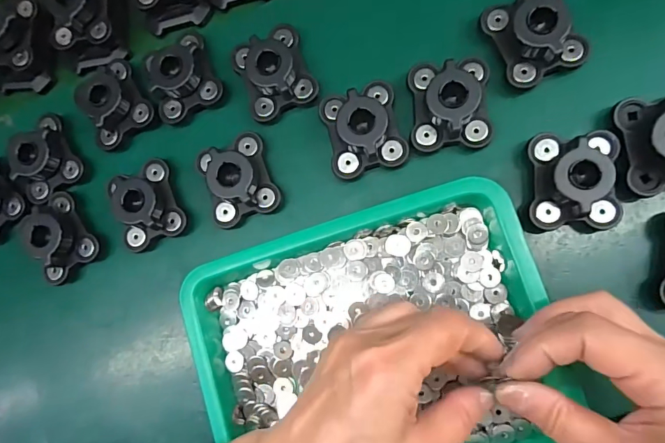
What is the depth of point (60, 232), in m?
0.291
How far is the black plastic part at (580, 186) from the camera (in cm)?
24.8
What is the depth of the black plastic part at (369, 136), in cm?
27.5
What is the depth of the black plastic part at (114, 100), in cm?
30.5
